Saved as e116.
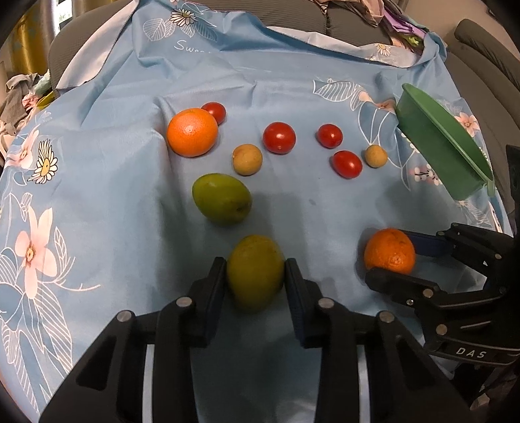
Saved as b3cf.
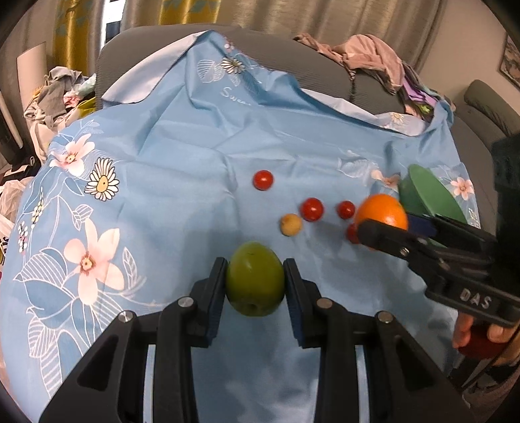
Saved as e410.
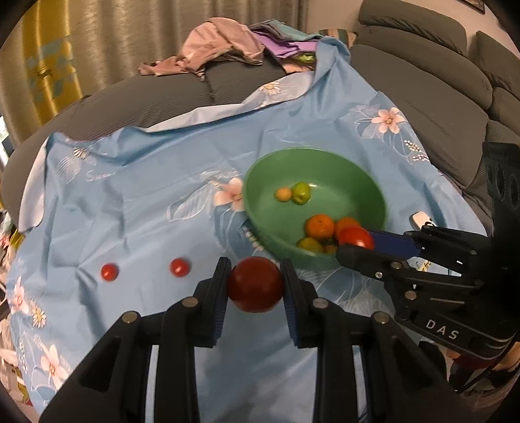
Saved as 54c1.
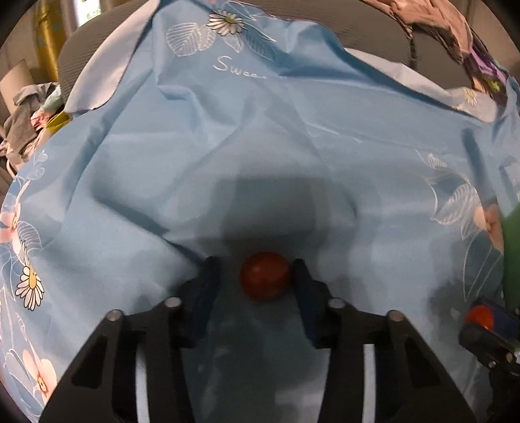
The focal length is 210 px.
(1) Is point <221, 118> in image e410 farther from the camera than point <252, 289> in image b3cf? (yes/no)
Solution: yes
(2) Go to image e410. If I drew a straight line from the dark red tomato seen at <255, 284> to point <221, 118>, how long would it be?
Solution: 21.0 inches
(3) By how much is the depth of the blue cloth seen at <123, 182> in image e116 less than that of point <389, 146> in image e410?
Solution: 14.7 inches
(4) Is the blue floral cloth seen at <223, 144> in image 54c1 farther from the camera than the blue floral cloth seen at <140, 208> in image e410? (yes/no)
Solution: no
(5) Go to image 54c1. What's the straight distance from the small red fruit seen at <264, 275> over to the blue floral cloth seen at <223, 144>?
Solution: 3.8 inches
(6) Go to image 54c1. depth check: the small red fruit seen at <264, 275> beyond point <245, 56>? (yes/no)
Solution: no
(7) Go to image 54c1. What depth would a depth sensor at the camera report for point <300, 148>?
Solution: 5.5 inches
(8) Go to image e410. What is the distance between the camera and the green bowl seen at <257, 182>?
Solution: 12.1 inches
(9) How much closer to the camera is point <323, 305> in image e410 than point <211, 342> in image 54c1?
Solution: 0.9 inches
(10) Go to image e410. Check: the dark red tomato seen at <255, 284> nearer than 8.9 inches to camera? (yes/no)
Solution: yes
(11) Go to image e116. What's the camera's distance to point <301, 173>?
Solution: 7.1 inches
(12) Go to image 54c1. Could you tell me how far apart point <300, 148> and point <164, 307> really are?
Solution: 5.0 inches
